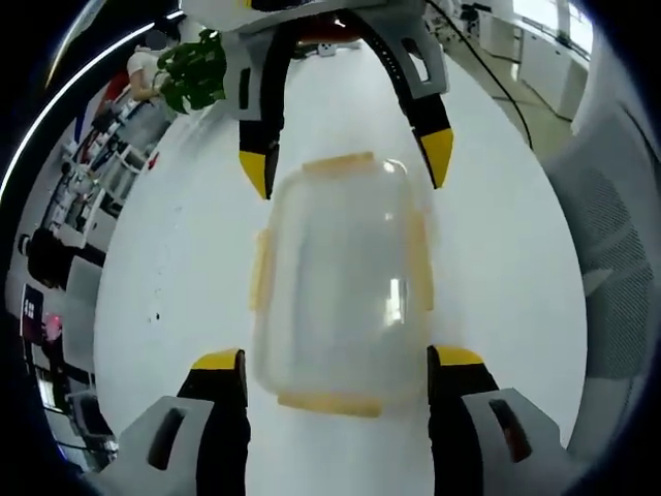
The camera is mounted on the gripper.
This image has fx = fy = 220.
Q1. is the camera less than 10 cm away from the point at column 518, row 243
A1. No.

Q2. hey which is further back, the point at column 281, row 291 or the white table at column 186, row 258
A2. The white table at column 186, row 258 sits farther back.

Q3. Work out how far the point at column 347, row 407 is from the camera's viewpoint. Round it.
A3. That's 16 cm.

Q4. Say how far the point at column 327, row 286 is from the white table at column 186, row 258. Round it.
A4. I get 24 cm.

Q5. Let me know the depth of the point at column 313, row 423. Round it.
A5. About 16 cm from the camera.

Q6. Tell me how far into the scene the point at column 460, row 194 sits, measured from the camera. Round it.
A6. Somewhere near 20 cm.

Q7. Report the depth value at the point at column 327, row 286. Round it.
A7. About 21 cm.

